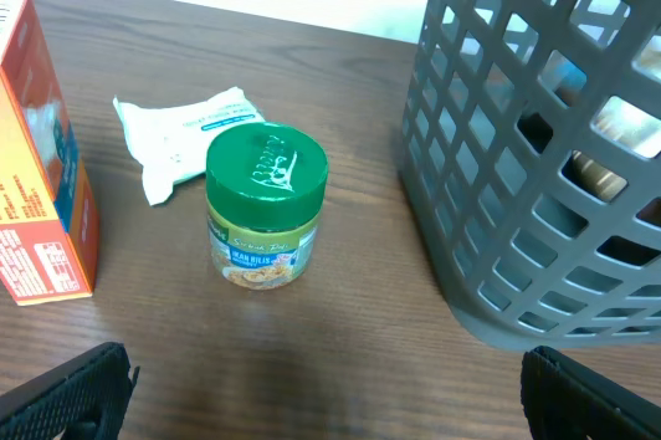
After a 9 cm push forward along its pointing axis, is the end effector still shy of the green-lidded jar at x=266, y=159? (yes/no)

yes

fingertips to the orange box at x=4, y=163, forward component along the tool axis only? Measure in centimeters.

Around 8.4 cm forward.

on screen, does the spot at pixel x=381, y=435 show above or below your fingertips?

The spot at pixel x=381, y=435 appears below the fingertips in the shot.

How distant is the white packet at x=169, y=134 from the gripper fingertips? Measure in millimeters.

The gap is 243 mm.

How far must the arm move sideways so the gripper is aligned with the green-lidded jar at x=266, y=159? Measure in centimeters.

3.1 cm to the left, more or less.

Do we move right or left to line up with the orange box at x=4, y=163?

Hmm, left.

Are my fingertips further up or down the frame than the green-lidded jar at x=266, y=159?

In the frame, the fingertips appear further down.

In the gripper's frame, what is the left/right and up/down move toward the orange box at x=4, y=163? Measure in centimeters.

The gripper should go 12.8 cm to the left and 2.4 cm up.

